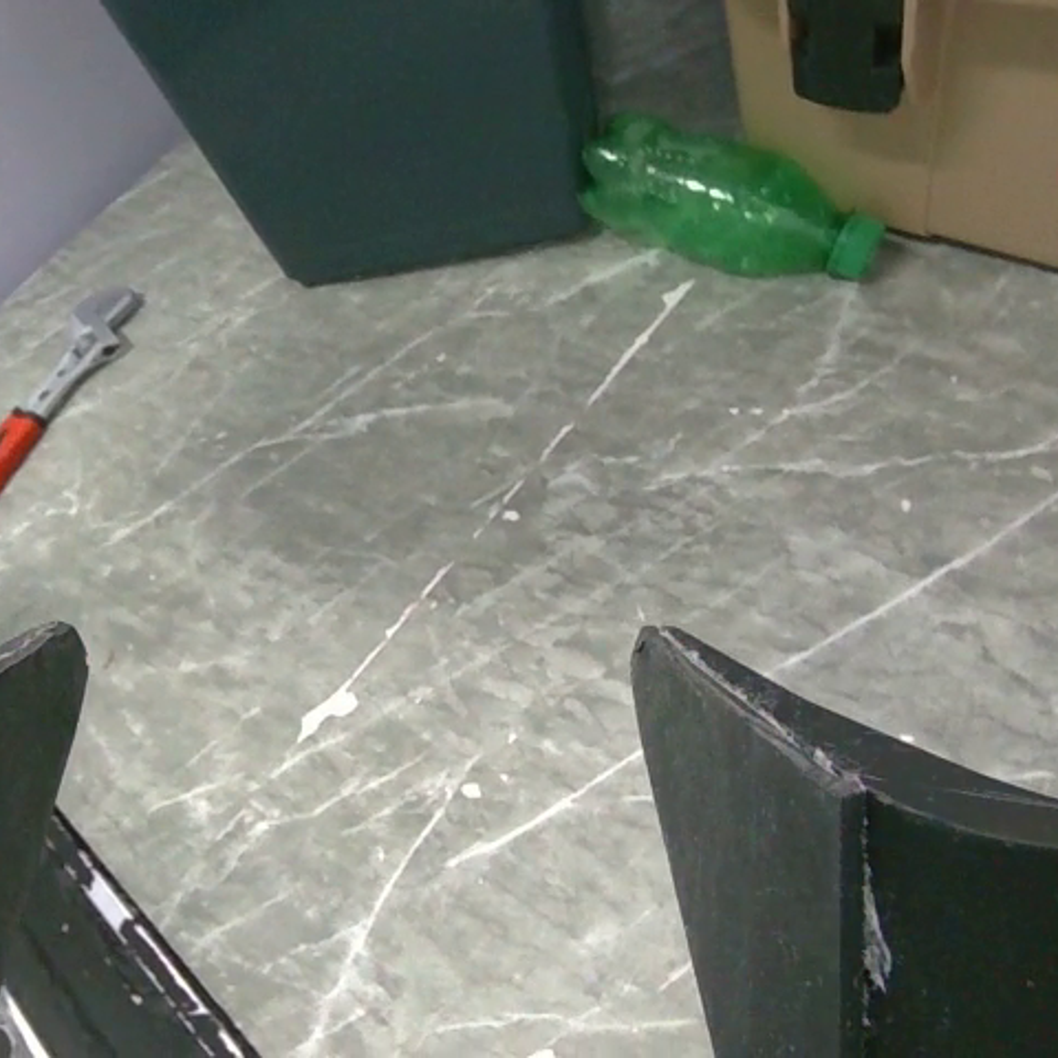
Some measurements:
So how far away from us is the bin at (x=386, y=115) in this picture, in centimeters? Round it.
Roughly 52cm.

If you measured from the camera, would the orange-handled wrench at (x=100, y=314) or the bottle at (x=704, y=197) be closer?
The bottle.

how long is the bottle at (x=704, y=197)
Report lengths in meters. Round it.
Roughly 0.16m.

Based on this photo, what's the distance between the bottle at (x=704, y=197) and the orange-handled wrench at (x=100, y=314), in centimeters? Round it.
Roughly 42cm.

